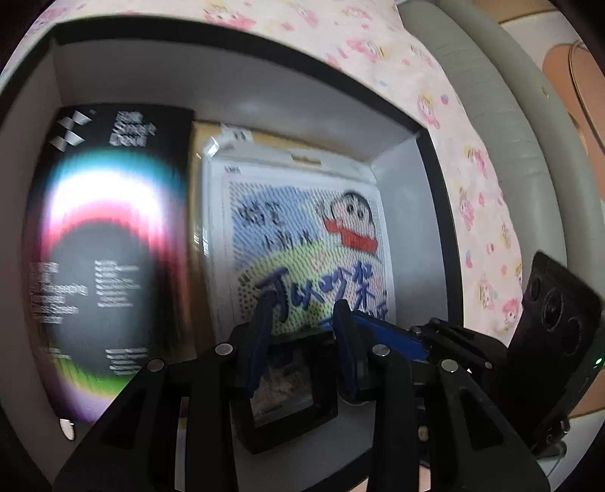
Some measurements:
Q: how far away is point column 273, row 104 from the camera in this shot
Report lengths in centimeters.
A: 13.6
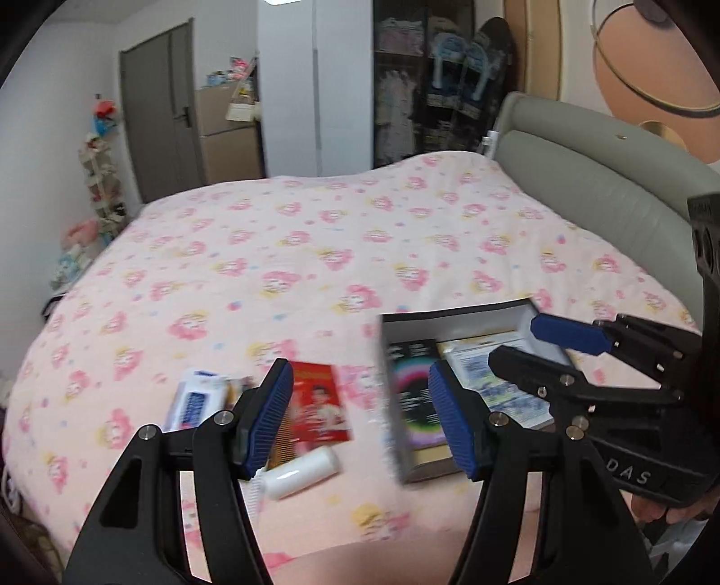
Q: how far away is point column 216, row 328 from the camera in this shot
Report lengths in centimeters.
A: 51.3
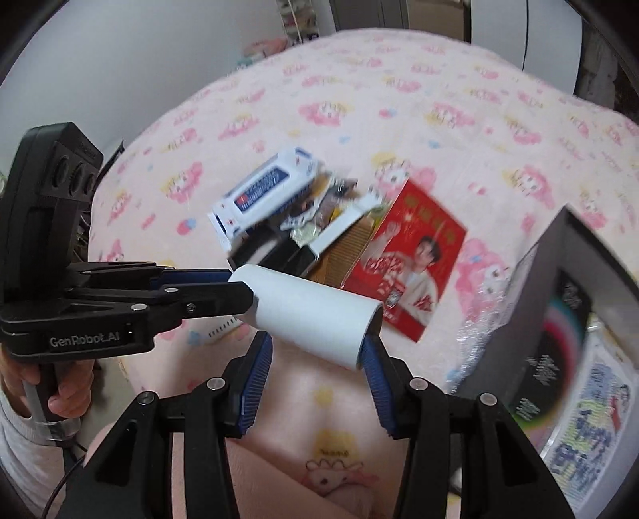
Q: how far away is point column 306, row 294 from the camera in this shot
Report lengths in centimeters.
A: 13.4
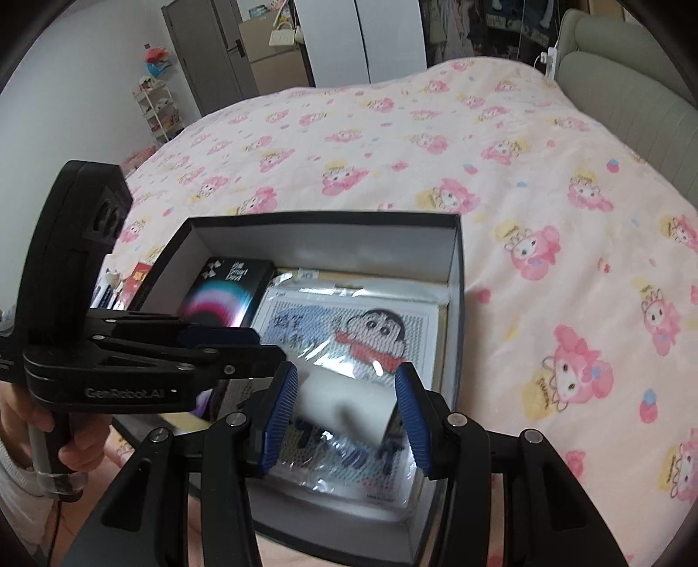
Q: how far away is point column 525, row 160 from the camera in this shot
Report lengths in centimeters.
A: 33.0
